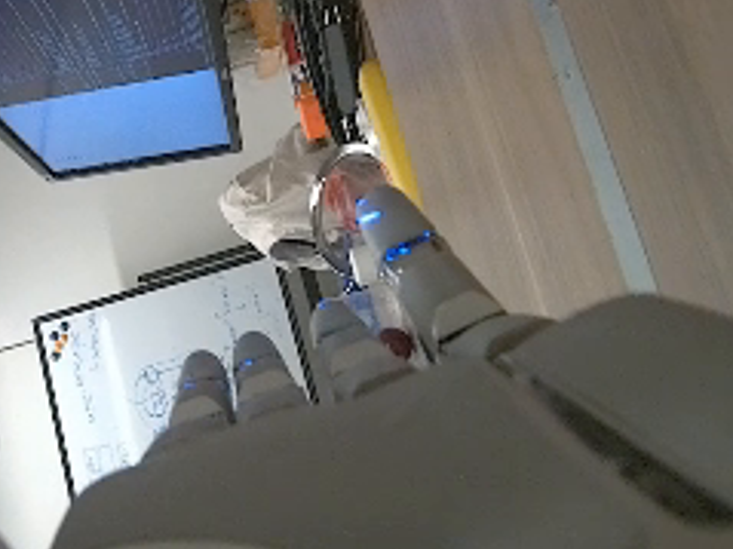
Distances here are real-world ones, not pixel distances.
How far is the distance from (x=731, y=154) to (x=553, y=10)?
0.090 m

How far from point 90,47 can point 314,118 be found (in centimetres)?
40.8

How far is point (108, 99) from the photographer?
86.2cm

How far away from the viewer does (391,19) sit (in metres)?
0.483

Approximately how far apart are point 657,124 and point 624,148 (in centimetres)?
2.1

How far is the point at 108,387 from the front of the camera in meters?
1.940

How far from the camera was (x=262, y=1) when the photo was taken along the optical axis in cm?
154.3

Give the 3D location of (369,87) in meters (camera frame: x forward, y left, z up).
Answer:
(0.642, 0.003, 0.154)

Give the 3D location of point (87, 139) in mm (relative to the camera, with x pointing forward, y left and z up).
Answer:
(963, 417, 189)

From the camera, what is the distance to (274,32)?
1599 millimetres

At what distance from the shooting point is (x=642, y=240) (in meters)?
0.271

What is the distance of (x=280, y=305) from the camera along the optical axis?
6.597 ft

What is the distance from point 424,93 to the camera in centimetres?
45.7

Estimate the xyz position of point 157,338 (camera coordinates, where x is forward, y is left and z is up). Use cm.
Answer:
(196.2, 61.2, -18.2)

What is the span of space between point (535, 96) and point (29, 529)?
231.4 centimetres

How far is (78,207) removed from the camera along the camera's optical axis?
222.4 cm
